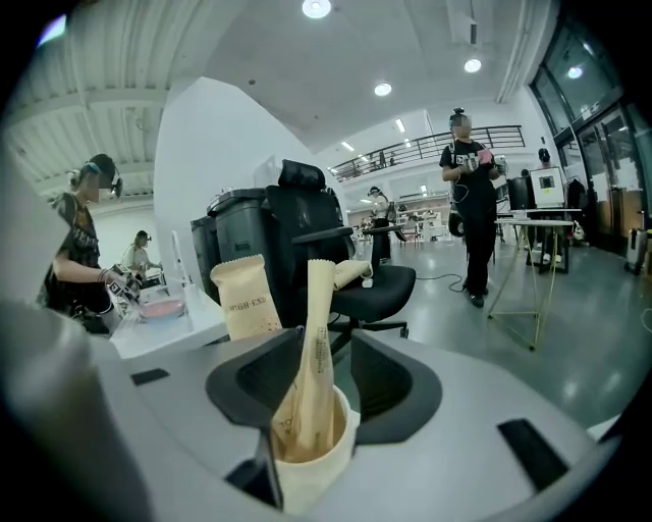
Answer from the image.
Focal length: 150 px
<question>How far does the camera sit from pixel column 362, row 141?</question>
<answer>It's roughly 493.2 cm from the lens.</answer>
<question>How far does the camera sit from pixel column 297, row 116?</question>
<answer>It's roughly 414.0 cm from the lens.</answer>
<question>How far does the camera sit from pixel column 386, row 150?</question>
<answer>It's roughly 450.4 cm from the lens.</answer>
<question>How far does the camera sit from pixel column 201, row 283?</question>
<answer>It's roughly 87.7 cm from the lens.</answer>
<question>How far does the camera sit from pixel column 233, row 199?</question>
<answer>It's roughly 77.2 cm from the lens.</answer>
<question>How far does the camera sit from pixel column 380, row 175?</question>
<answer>It's roughly 446.9 cm from the lens.</answer>
